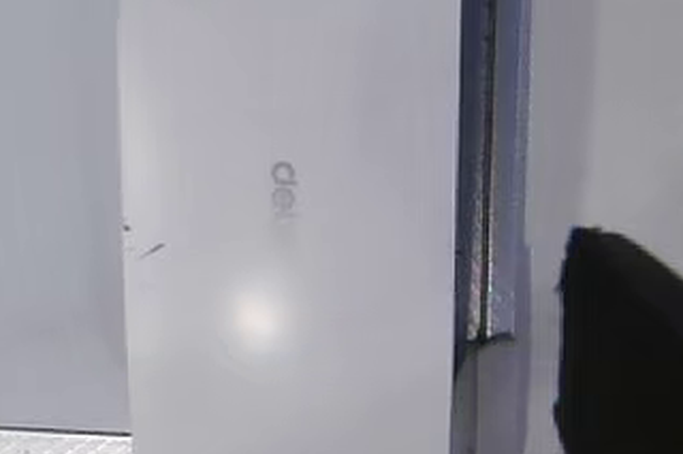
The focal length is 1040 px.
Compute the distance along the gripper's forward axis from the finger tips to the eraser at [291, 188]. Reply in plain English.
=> In the pointing direction, the distance still to close between the jaws and the eraser at [291, 188] is 6.0cm.
